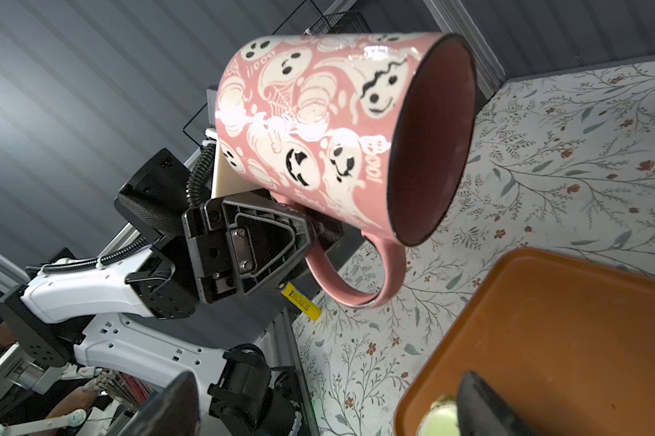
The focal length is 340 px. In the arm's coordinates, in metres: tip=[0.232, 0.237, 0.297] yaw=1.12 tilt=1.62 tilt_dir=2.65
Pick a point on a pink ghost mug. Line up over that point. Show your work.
Pink ghost mug: pixel (343, 115)
Where the gripper would land: below the picture
Offset right in the picture ≈ 0.045 m
Offset up in the picture ≈ 0.055 m
Picture right, in the arm's axes = (cos(yaw), sin(yaw)) = (cos(1.12), sin(1.12)) = (0.436, 0.900)
Picture up, in the arm's axes = (-sin(yaw), cos(yaw)) = (-0.900, 0.436)
Move = offset right × picture right + offset up × picture up = 0.045 × (0.436, 0.900) + 0.055 × (-0.900, 0.436) = (-0.030, 0.064) m
Target = tip + move = (0.232, 0.237) + (-0.030, 0.064) = (0.202, 0.301) m
Distance to move = √((-0.030)² + 0.064²) = 0.071 m
Lined up already (within 0.02 m)? 0.071 ≥ 0.02, so no
